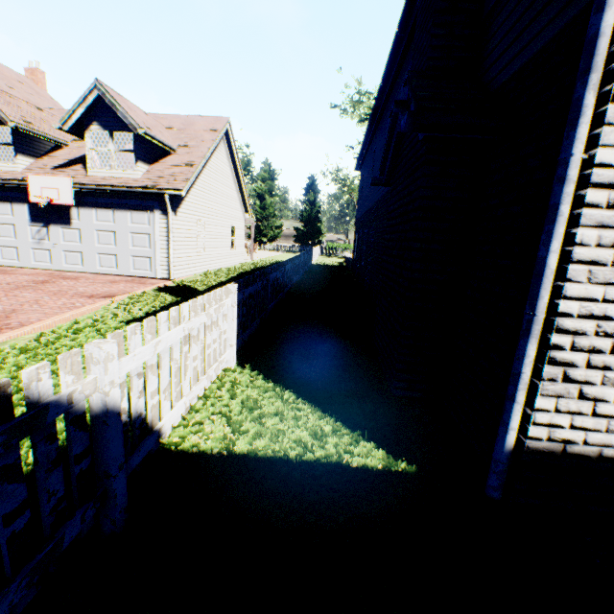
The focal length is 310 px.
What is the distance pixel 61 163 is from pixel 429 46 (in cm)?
1517

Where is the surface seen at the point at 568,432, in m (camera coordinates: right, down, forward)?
(1.90, 0.91, 2.23)

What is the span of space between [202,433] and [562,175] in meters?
3.77

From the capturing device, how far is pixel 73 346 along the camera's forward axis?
5.11 meters

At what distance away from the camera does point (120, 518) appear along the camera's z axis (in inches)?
86.1

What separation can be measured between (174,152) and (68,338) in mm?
10712

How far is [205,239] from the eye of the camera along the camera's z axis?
15.4 metres

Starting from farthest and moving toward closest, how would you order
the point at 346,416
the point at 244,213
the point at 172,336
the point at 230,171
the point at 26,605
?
1. the point at 244,213
2. the point at 230,171
3. the point at 346,416
4. the point at 172,336
5. the point at 26,605

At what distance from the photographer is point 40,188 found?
38.7 ft

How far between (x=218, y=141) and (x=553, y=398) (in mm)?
16508

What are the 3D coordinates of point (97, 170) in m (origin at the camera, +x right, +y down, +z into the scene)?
(-8.31, -5.42, 12.16)

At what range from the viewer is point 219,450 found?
3041 millimetres

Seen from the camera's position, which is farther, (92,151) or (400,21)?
(92,151)

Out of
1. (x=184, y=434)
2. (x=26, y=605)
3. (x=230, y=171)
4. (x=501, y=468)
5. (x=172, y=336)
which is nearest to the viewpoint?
(x=26, y=605)

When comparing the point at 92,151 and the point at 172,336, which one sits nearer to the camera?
the point at 172,336

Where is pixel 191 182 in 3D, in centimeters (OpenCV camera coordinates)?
(-469, -504, 1246)

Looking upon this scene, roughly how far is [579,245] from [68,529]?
3.56 metres

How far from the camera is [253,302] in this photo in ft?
20.3

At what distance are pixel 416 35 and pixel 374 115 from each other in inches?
326

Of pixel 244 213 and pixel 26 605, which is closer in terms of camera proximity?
pixel 26 605

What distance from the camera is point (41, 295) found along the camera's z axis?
8828 millimetres

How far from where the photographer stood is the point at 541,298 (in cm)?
210

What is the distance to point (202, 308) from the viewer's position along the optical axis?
3.59 metres
